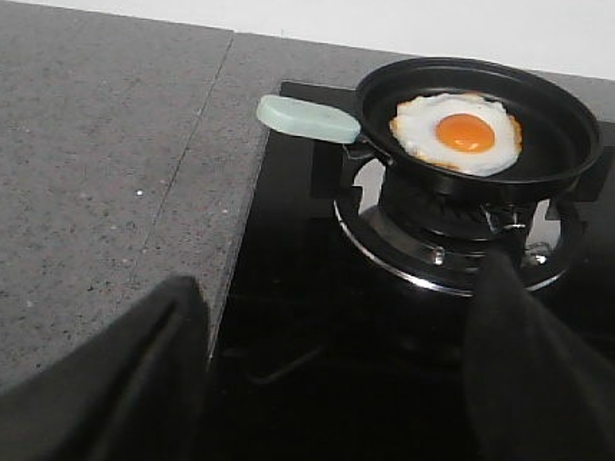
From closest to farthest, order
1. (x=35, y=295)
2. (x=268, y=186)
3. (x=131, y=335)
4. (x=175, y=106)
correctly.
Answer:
(x=131, y=335), (x=35, y=295), (x=268, y=186), (x=175, y=106)

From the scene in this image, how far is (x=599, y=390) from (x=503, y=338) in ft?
0.079

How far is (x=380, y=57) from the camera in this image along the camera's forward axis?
0.710 meters

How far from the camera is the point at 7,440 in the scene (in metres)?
0.073

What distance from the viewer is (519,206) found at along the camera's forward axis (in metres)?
0.426

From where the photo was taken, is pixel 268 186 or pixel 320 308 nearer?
pixel 320 308

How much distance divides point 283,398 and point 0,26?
1.642 feet

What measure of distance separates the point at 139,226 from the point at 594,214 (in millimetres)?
336

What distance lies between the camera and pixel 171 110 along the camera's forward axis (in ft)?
1.958

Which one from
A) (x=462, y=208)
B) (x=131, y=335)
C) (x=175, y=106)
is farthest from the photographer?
(x=175, y=106)

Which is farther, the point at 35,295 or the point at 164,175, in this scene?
the point at 164,175

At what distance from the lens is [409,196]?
1.546 ft

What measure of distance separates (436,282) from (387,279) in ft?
0.103

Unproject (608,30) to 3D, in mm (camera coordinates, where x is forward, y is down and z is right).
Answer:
(685, -202, 305)

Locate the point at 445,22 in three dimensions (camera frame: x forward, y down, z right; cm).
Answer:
(69.6, -21.3, 14.0)

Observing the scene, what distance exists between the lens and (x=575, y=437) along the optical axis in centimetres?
8.3

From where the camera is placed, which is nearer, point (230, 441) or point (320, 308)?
point (230, 441)

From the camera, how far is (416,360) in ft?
1.340

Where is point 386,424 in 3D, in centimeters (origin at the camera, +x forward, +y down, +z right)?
(37.5, 10.1, 4.1)

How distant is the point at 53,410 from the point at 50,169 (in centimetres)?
47.6

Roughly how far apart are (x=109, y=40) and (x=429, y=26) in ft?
1.042

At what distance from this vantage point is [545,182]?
0.405 meters

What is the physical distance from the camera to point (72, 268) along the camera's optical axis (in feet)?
1.472
